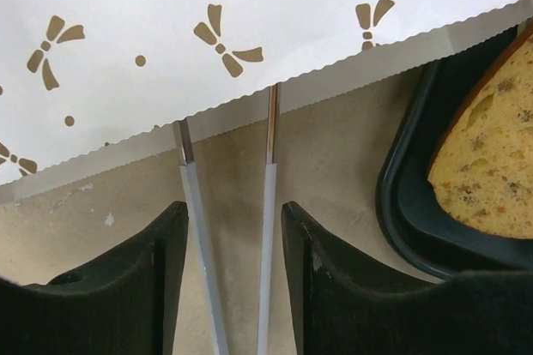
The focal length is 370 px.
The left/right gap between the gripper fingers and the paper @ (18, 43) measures 6.0 cm to the left.
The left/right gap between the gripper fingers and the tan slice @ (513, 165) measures 11.8 cm to the right.
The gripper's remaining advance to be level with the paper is 1.1 cm.
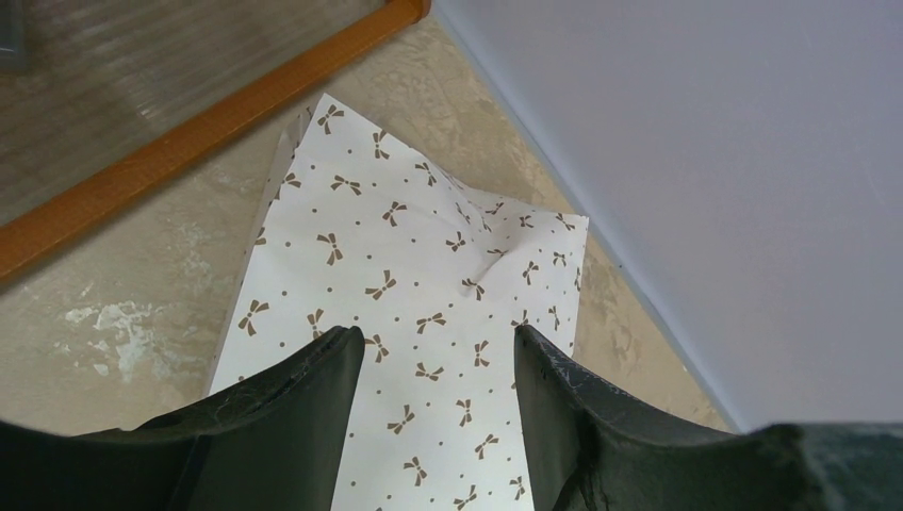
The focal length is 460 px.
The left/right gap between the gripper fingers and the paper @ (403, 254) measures 2.4 cm to the left.
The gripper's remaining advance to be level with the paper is 9.6 cm.
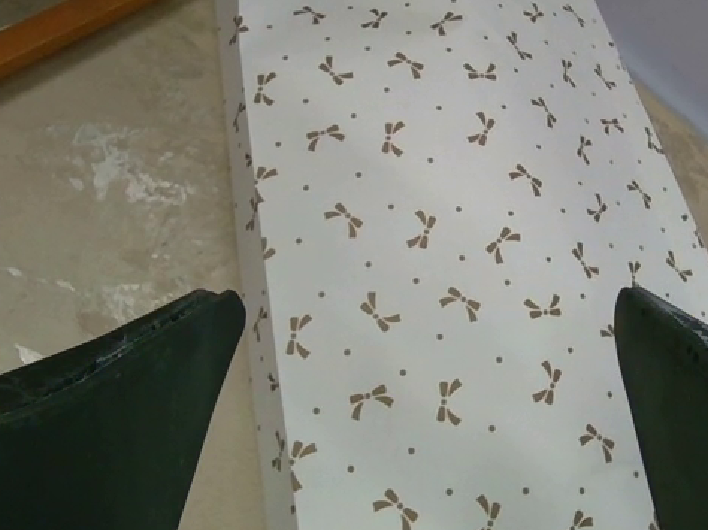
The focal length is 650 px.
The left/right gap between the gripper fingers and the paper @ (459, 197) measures 1.0 cm to the right.
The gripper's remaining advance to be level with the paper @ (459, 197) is 11.6 cm.
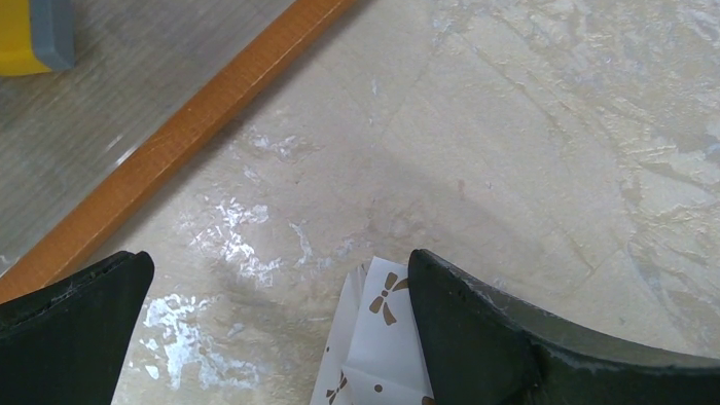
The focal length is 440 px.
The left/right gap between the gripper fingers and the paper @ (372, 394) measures 3.1 cm to the right.
